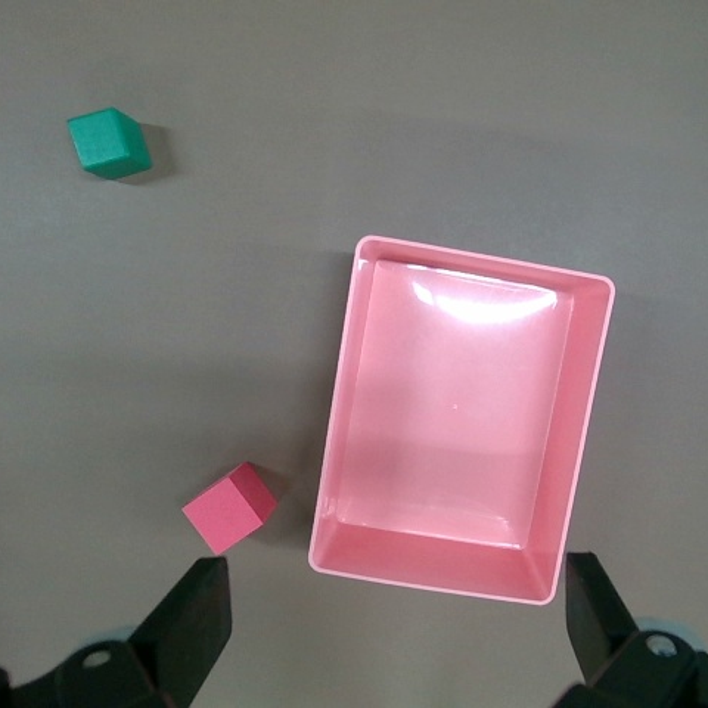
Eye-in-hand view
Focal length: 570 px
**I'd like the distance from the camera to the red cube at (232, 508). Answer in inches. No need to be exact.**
Around 23 in

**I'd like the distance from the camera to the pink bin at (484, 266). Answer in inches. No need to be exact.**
Around 22 in

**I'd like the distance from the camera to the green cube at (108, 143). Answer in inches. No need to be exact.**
Around 22 in

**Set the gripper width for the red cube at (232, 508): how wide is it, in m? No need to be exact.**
Around 0.08 m

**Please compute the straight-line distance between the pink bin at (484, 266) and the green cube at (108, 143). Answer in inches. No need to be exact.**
Around 15 in

